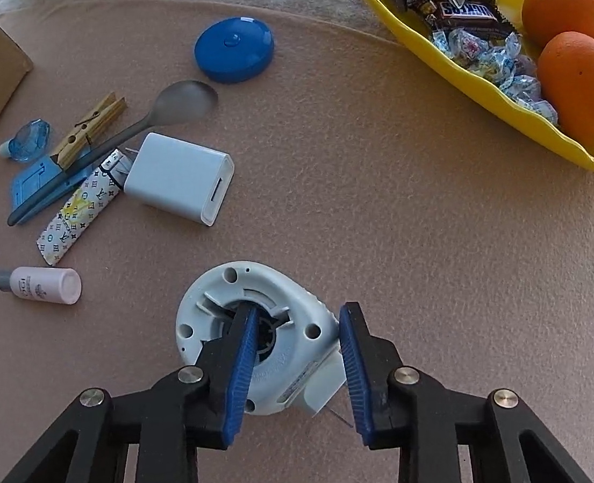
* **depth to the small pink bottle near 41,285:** 0.145 m
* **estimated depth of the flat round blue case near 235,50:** 0.172 m
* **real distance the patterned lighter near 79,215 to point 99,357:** 0.082 m
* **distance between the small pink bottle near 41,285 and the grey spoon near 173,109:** 0.127 m
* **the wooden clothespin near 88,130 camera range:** 0.163 m
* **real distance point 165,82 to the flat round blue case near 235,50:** 0.052 m
